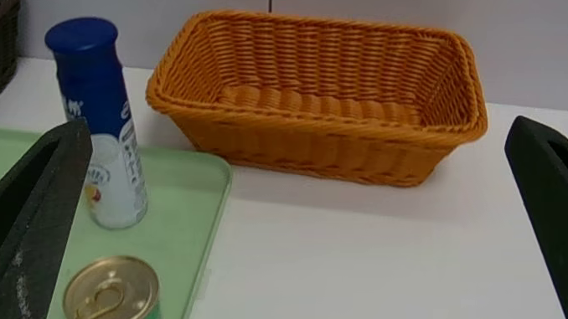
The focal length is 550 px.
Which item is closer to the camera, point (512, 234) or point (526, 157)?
point (526, 157)

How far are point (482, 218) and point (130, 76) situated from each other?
0.431 m

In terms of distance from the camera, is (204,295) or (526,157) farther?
(204,295)

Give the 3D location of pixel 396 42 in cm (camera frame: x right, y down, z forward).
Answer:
(11.6, -12.2, 57.5)

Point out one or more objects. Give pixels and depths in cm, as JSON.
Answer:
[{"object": "orange basket", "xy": [316, 96], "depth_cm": 61.2}]

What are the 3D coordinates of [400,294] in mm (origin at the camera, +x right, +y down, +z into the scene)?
(89, 104, 426)

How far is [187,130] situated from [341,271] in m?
0.183

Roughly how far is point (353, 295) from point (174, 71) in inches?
10.36

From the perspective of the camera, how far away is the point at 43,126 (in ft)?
1.897

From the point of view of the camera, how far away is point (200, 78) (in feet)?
1.873

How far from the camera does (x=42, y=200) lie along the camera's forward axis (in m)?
0.095

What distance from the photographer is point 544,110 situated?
62.6cm

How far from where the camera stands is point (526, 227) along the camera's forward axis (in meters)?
0.492

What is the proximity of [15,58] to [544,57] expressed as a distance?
1.968 feet

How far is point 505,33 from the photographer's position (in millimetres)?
580

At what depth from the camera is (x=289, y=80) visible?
2.003 ft

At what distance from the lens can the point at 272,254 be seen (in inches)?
17.78

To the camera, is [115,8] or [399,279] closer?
[399,279]
